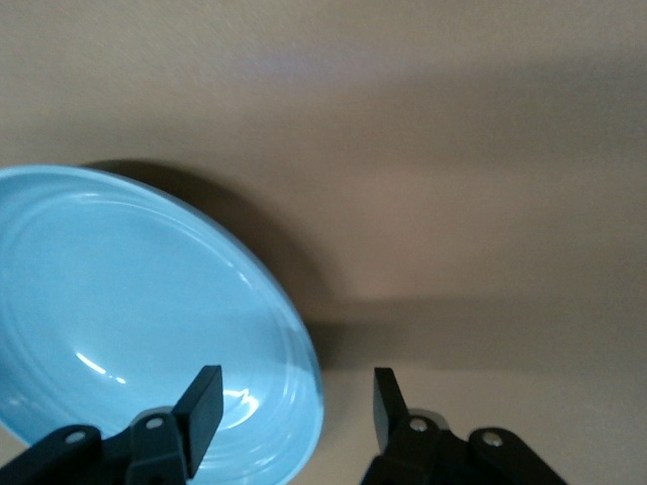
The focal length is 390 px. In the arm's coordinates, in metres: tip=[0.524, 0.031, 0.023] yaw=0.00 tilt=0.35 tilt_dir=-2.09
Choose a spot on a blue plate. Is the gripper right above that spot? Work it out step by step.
Blue plate: at (128, 292)
Spot straight below the gripper: (305, 369)
Error right in the image ≈ -0.088 m
Error up in the image ≈ 0.025 m
Image right, in the arm's axes = (cos(yaw), sin(yaw)) = (cos(0.00), sin(0.00)) = (1.000, 0.000)
Image up, in the arm's axes = (-sin(yaw), cos(yaw)) = (0.000, 1.000)
Move = error right · image right + error up · image up = -0.088 · (1.000, 0.000) + 0.025 · (0.000, 1.000) = (-0.088, 0.025) m
New position = tip + move = (0.524, 0.031) + (-0.088, 0.025) = (0.436, 0.056) m
Length of the move = √((-0.088)² + 0.025²) = 0.091 m
Lined up (within 0.02 m)? 0.091 ≥ 0.02, so no
